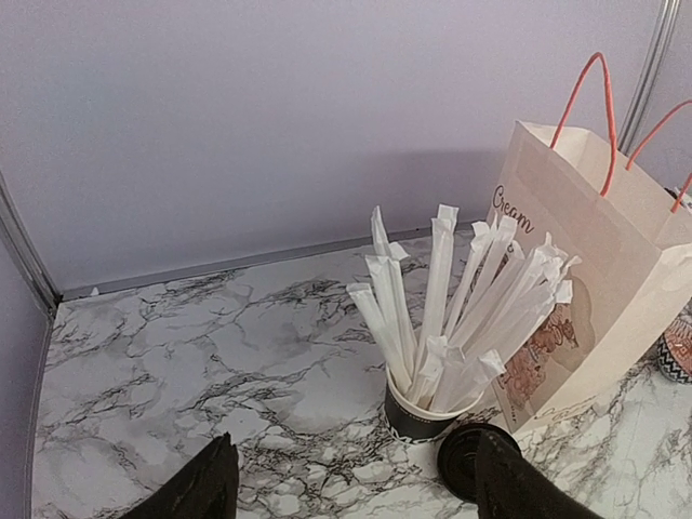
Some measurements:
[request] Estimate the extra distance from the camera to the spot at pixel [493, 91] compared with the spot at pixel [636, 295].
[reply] 30.7 centimeters.
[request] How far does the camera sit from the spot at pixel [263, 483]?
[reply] 30.5 centimeters.
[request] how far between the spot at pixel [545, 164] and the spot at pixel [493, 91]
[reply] 30.0 centimeters.
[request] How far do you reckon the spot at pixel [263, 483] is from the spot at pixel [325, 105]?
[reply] 45.0 centimeters.
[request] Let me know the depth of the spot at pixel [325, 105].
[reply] 44.9 centimeters.
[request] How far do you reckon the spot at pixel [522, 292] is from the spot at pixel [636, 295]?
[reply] 8.7 centimeters.
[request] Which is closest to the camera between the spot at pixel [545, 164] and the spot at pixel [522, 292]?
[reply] The spot at pixel [522, 292].
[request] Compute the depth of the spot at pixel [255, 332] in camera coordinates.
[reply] 44.2 centimeters.
